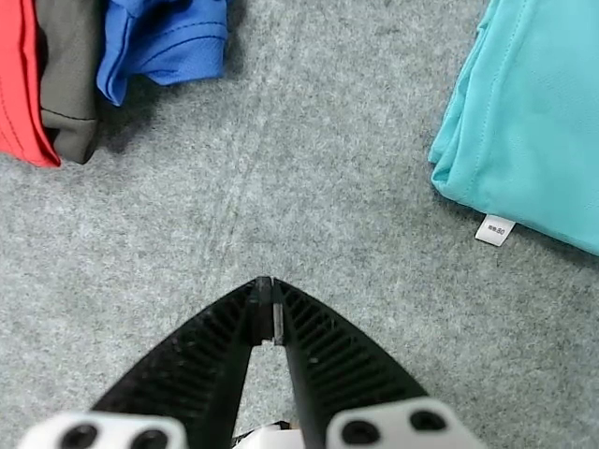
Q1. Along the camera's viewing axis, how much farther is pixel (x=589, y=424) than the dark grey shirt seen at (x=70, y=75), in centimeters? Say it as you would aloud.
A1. five centimetres

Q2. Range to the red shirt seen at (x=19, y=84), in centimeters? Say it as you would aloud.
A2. eighteen centimetres

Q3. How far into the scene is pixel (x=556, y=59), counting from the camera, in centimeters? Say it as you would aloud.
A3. twenty centimetres

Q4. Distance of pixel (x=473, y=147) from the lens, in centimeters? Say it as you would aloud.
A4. twenty centimetres

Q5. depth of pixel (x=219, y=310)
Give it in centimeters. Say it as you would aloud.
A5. twelve centimetres

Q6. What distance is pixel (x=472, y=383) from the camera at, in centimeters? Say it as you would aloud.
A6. twenty-three centimetres

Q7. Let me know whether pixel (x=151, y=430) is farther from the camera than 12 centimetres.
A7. no

